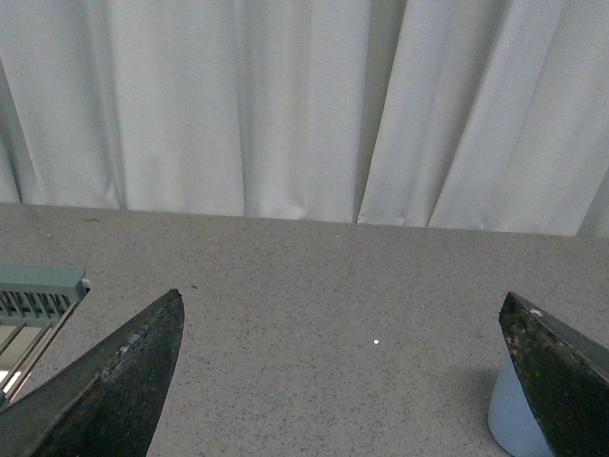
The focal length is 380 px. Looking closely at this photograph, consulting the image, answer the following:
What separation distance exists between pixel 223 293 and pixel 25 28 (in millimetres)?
455

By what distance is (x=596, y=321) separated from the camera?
1.633 feet

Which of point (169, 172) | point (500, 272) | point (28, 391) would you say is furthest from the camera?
point (169, 172)

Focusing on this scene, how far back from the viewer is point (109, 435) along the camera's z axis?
0.225 ft

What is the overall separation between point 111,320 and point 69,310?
0.064 meters

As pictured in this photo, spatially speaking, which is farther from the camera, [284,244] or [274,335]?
[284,244]

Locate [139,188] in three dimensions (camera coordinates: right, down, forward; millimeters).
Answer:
(-283, -80, 649)

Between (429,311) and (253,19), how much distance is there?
45.7 centimetres

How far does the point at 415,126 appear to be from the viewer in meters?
0.571

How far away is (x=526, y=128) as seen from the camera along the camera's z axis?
0.580 meters

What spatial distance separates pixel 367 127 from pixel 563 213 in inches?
14.61

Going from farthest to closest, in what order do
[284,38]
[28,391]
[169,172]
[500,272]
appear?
[169,172] → [500,272] → [284,38] → [28,391]

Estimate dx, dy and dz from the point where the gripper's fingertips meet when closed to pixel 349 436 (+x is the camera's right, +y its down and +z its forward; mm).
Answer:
(32, 169, 248)

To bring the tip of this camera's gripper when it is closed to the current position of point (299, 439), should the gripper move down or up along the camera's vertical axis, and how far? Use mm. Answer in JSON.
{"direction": "down", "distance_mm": 169}

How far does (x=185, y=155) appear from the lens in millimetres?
612

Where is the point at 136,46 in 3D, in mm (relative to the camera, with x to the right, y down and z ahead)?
(-235, -264, 528)

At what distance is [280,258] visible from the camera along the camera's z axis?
1.869 ft

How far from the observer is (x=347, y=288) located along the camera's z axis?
20.52 inches

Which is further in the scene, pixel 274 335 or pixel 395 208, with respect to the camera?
pixel 395 208

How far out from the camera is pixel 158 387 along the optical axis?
86 millimetres

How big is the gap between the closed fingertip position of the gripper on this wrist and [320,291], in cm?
41.3

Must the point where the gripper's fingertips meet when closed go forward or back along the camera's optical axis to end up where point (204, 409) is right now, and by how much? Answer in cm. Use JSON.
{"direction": "forward", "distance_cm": 26.1}

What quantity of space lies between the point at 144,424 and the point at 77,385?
2.2 centimetres

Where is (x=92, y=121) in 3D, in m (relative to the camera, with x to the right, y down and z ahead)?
(-0.338, -0.180, 0.602)

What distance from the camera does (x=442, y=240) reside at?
63.5 centimetres
